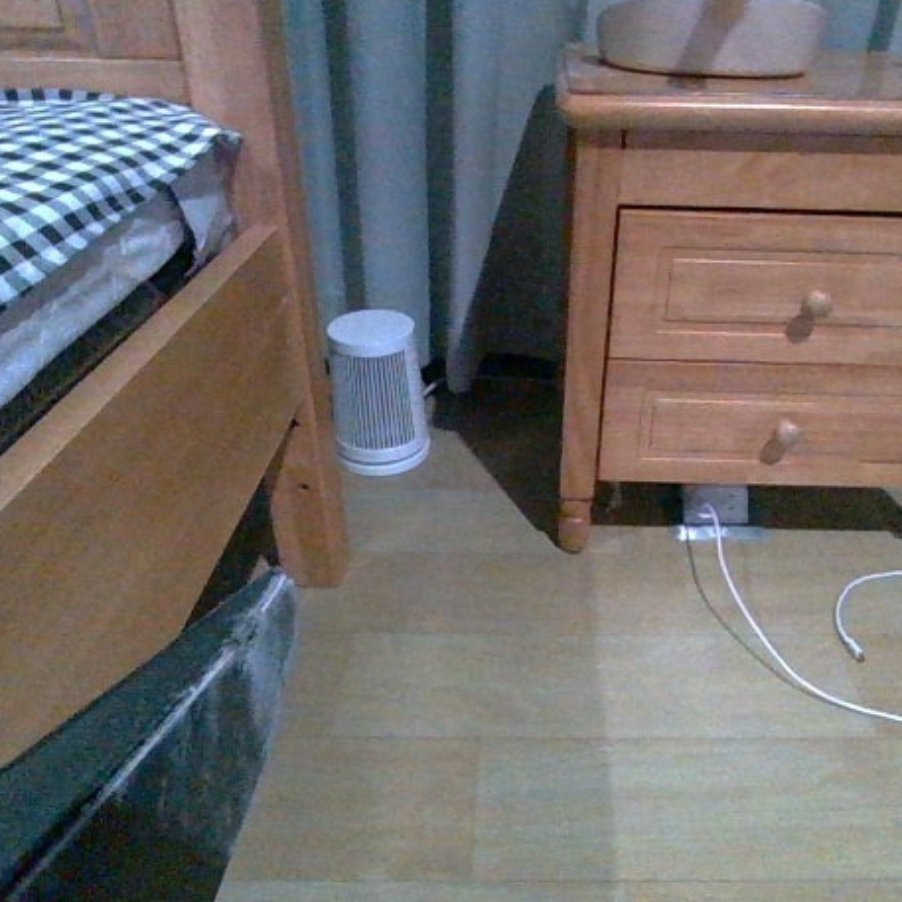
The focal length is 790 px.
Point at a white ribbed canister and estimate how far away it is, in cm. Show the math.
Location: (377, 389)
Endpoints: (369, 310), (386, 474)
Size in pixels = √((386 − 369)² + (474 − 310)²) = 165 px
Real size ≈ 22.5 cm
Distance = focal length × real size ÷ size in pixels = 790 × 22.5 ÷ 165 = 107.7 cm
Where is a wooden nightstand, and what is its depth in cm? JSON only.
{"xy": [822, 259], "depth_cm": 73.6}
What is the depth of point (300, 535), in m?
0.83
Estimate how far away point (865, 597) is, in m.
0.87
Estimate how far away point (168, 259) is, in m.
0.53
